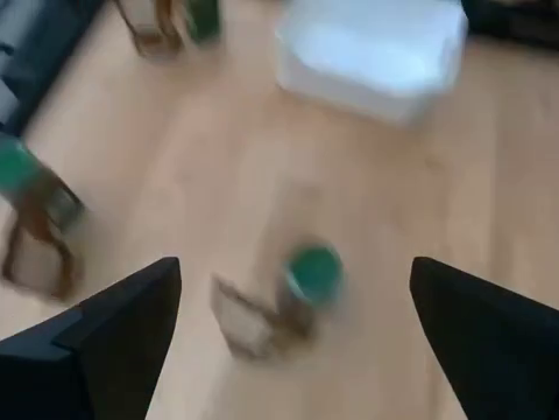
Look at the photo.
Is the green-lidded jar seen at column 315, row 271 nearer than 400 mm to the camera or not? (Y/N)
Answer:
Y
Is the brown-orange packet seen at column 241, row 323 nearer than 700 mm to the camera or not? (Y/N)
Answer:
Y
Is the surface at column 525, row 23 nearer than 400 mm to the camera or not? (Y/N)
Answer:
N
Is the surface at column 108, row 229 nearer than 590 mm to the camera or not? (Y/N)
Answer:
Y
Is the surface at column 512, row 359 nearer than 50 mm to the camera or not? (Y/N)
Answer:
N
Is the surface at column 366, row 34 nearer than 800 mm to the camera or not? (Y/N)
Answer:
Y
